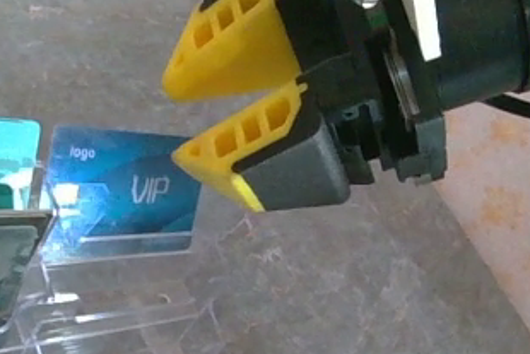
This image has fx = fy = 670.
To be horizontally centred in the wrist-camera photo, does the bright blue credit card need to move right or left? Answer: right
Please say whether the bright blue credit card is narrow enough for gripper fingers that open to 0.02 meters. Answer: no
